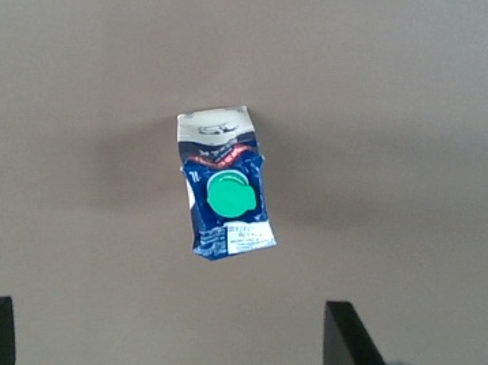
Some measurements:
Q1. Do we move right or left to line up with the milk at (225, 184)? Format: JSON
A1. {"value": "right"}

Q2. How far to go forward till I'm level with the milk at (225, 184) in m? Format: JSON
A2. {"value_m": 0.218}

